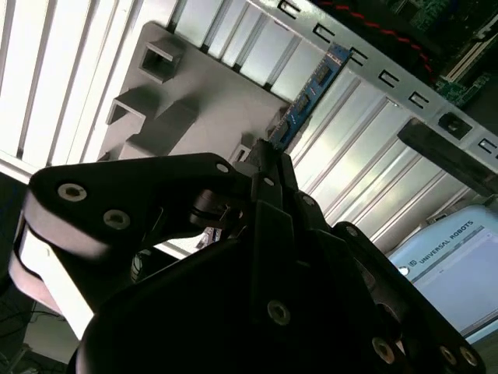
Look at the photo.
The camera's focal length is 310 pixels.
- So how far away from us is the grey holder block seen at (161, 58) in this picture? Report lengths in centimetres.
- 32.3 centimetres
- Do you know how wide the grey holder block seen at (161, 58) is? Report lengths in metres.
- 0.037 metres
